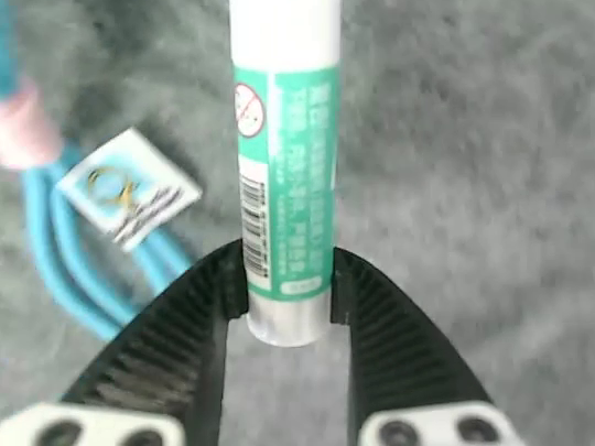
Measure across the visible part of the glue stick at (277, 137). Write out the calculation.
Real span ~ 2.0 cm
Opposite edges: (238, 137), (336, 137)
Span in pixels = 336 - 238 = 98 px
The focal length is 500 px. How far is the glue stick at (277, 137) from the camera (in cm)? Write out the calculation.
Depth = focal length * real span / span in pixels = 500 * 2.0 / 98 = 10.2 cm
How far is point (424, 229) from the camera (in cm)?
16.1
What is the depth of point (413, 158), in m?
0.150
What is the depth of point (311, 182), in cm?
10.1
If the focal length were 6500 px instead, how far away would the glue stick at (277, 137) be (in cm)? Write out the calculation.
Depth = focal length * real span / span in pixels = 6500 * 2.0 / 98 = 132.7 cm
